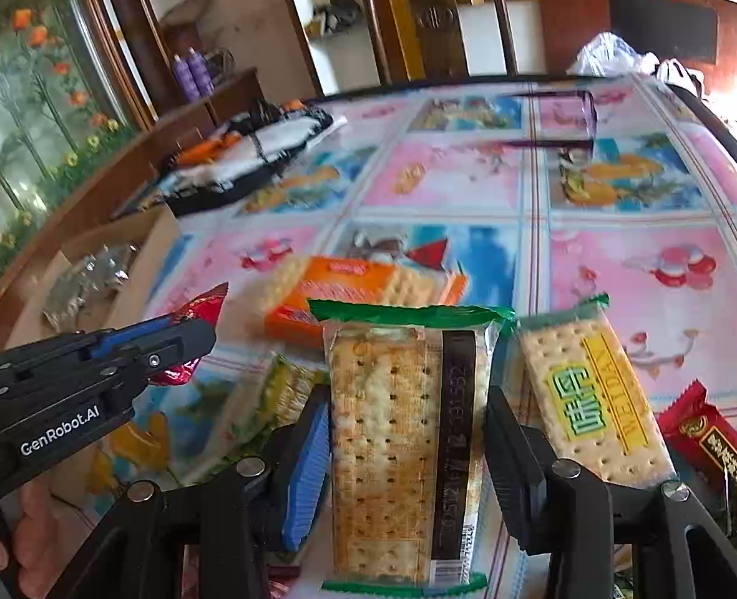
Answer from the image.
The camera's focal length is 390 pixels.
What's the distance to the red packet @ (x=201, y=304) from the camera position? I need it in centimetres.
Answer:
17.9cm
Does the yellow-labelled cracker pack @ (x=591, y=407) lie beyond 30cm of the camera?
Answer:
No
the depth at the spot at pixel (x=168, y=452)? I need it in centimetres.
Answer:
19.6cm
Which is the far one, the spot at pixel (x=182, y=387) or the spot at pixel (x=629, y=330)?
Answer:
The spot at pixel (x=182, y=387)
